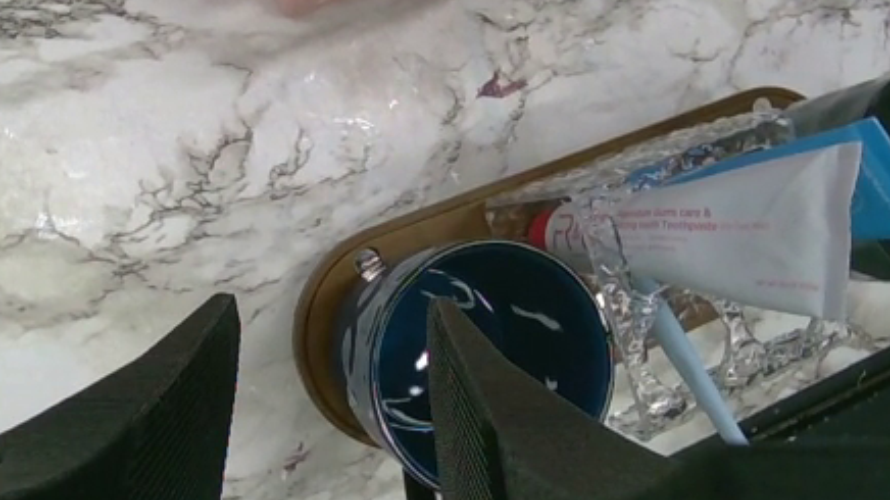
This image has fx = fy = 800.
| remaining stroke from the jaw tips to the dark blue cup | 9.4 cm |
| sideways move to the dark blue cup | 6.3 cm right |
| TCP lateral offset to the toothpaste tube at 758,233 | 12.4 cm right |
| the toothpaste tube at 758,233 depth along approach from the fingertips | 6.7 cm |
